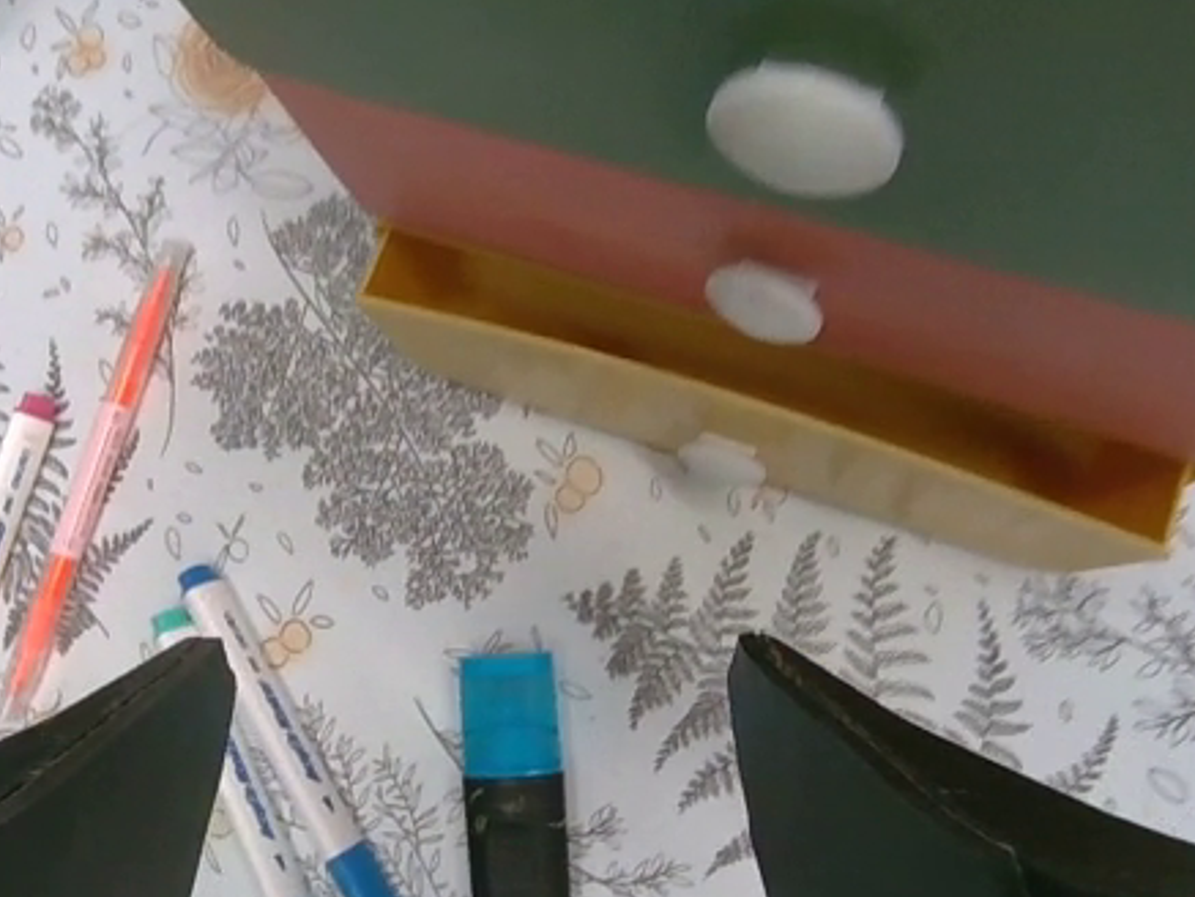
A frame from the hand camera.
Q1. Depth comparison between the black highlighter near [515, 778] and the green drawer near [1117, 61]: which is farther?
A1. That's the black highlighter.

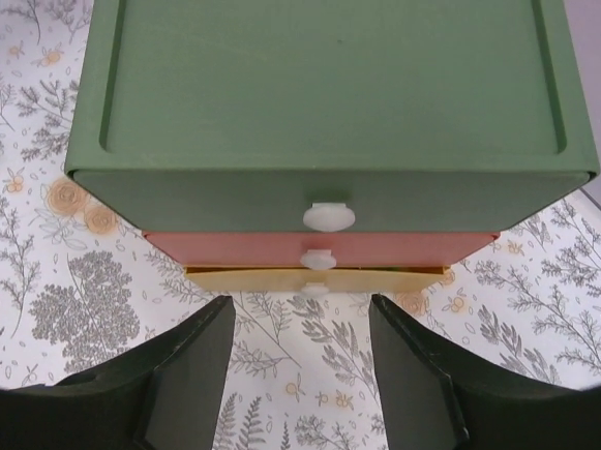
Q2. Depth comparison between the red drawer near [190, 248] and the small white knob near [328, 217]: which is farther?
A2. That's the red drawer.

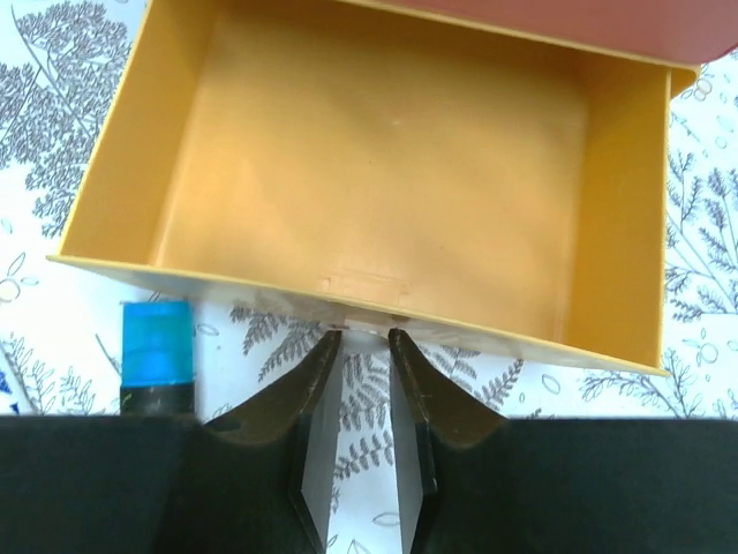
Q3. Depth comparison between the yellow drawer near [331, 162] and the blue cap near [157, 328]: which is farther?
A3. That's the yellow drawer.

